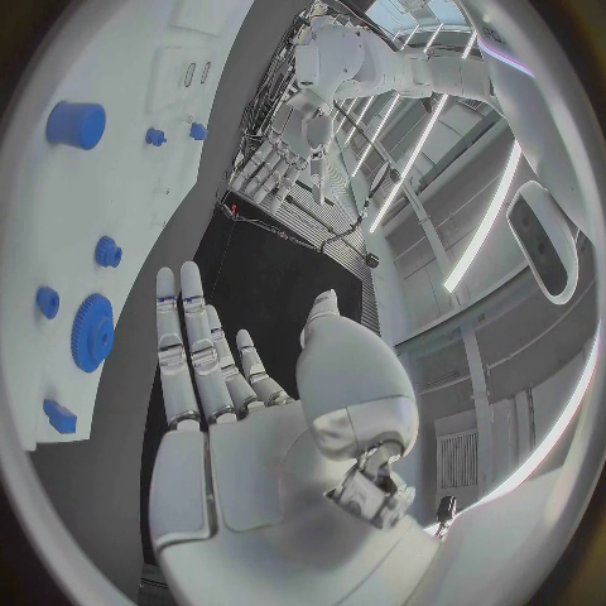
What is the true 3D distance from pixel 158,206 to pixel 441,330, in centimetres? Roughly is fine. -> 231 centimetres
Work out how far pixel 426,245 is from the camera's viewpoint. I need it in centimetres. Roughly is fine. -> 247 centimetres
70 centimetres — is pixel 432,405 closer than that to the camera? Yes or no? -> no
